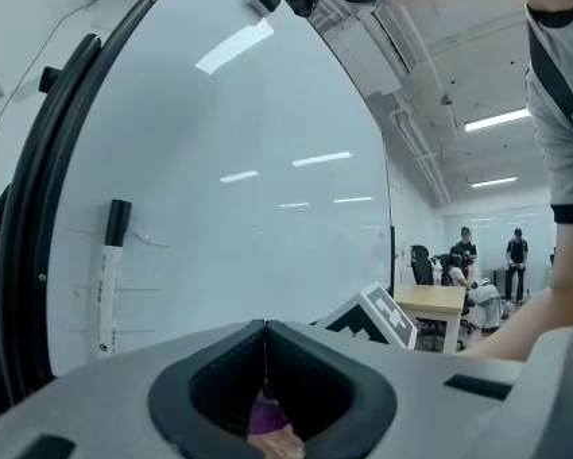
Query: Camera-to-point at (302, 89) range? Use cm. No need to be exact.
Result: 41
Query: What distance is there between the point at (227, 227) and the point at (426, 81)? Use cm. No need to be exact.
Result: 401
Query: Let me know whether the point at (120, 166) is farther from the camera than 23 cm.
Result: no
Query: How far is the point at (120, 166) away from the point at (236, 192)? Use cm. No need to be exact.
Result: 14
